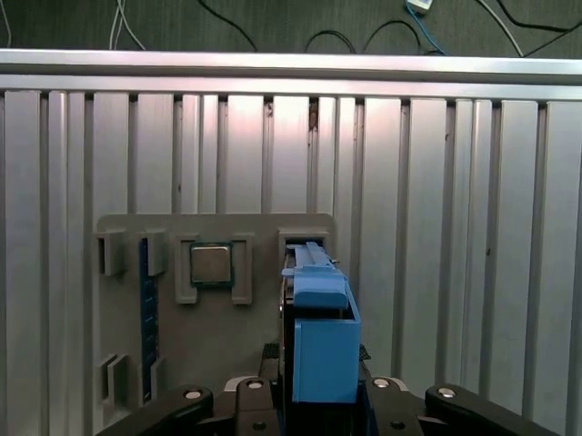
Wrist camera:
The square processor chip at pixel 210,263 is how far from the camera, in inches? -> Its depth is about 11.8 inches.
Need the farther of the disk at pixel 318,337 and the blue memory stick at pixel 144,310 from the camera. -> Looks like the blue memory stick.
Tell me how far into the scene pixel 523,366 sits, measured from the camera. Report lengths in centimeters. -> The camera is 32.1 centimeters from pixel 523,366.
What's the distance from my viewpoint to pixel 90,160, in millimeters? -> It's 322 millimeters away.
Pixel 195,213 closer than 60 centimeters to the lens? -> Yes
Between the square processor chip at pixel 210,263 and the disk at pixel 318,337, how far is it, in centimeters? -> About 20.0 centimeters.
